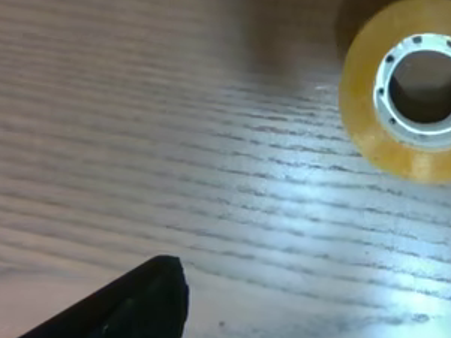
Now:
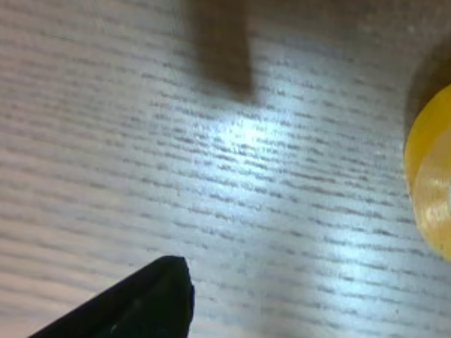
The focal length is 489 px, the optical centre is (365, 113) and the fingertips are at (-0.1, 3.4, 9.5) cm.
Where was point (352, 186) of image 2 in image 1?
[302, 123]
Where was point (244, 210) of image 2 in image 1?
[212, 155]
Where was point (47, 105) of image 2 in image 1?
[43, 72]
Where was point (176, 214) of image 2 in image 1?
[154, 164]
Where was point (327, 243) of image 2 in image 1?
[289, 182]
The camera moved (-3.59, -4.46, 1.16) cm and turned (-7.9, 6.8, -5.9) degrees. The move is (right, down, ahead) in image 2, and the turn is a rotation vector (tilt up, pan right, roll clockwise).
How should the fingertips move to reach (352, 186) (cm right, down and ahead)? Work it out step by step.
Match in image 1: (302, 123)
Lens distortion: small
Without the rotation = (302, 123) rotated by (7.9, -6.8, 5.9) degrees = (244, 45)
Parallax in y = 45 - 186 = -141 px
Pixels from centre = 45 - 113 = -68 px
Depth = (focal length · move down - pixels from centre · move ahead) / parallax = (489 · (-4.46) - (-68) · 1.16) / (-141) = (-2180.94 - (-78.88)) / (-141) = -2102.06 / (-141) = 14.9 cm
Right of the camera = (x - centre x) · depth / focal length = (352 - 365) · 14.9 / 489 = -0.4 cm
Down from the camera = (y - centre y) · depth / focal length = (186 - 113) · 14.9 / 489 = 2.2 cm
From the fingertips = (right, down, depth) - fingertips = (-0.4, 2.2, 14.9) - (-0.1, 3.4, 9.5) = (-0.3, -1.2, 5.4) cm
Would closing now pinch that exact spot? no
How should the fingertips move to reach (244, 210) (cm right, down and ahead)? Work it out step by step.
Match in image 1: (212, 155)
Lens distortion: small
Without the rotation = (212, 155) rotated by (7.9, -6.8, 5.9) degrees = (145, 68)
Parallax in y = 68 - 210 = -142 px
Pixels from centre = 68 - 113 = -45 px
Depth = (focal length · move down - pixels from centre · move ahead) / parallax = (489 · (-4.46) - (-45) · 1.16) / (-142) = (-2180.94 - (-52.2)) / (-142) = -2128.74 / (-142) = 15.0 cm
Right of the camera = (x - centre x) · depth / focal length = (244 - 365) · 15.0 / 489 = -3.7 cm
Down from the camera = (y - centre y) · depth / focal length = (210 - 113) · 15.0 / 489 = 3.0 cm
From the fingertips = (right, down, depth) - fingertips = (-3.7, 3.0, 15.0) - (-0.1, 3.4, 9.5) = (-3.6, -0.4, 5.5) cm
Would closing now pinch that exact spot? no
